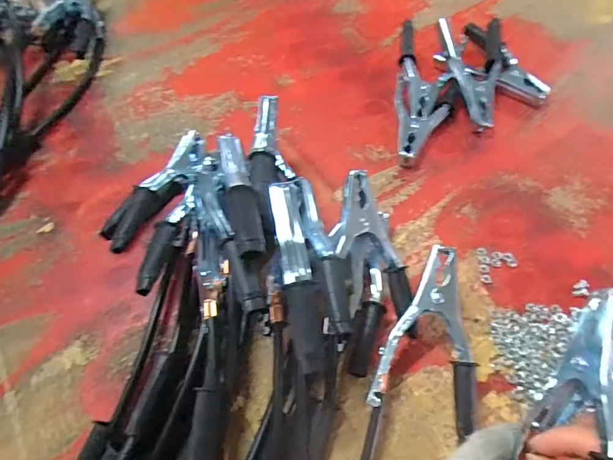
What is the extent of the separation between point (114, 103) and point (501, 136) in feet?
1.599

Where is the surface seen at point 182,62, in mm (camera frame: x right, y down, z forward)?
(-175, -236, 574)

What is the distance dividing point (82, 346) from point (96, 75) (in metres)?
0.391

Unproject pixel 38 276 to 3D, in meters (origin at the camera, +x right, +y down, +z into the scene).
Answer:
(-0.267, 0.046, 0.405)

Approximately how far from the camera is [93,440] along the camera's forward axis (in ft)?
1.023

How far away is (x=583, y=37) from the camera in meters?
0.548

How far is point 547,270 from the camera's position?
0.380 m

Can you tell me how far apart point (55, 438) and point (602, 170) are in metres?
0.575

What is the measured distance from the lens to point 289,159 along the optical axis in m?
0.458

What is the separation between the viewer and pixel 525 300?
1.196 ft

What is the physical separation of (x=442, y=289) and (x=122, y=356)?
284mm

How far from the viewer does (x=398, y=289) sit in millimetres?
347

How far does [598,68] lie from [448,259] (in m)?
0.395

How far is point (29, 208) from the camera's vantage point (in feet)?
1.507

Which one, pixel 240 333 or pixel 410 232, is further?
pixel 410 232

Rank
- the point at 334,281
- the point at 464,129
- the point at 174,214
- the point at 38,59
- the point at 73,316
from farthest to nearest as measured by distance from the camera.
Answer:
the point at 38,59
the point at 464,129
the point at 73,316
the point at 174,214
the point at 334,281

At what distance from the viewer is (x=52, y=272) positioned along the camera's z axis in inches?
16.03

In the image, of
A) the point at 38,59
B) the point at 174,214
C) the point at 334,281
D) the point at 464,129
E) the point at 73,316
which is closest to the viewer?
the point at 334,281

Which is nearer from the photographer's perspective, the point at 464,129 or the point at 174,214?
the point at 174,214

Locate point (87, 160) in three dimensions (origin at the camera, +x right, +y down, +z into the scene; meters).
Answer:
(-0.264, -0.084, 0.491)

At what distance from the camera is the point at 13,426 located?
1.119ft

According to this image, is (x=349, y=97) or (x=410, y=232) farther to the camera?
(x=349, y=97)

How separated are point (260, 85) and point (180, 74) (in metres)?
0.118
